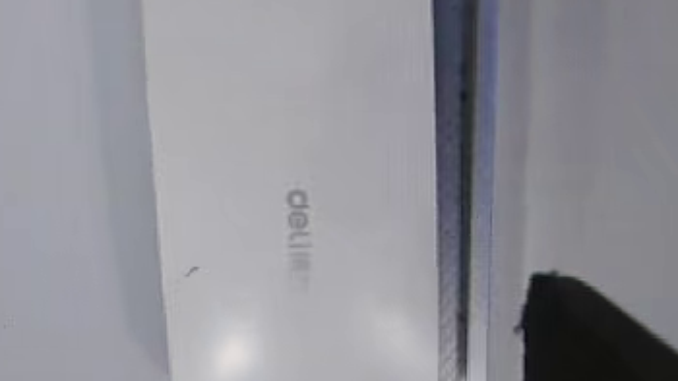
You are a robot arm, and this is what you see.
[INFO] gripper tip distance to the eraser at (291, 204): 99 millimetres
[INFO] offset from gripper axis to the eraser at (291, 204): 12 millimetres right, 31 millimetres down
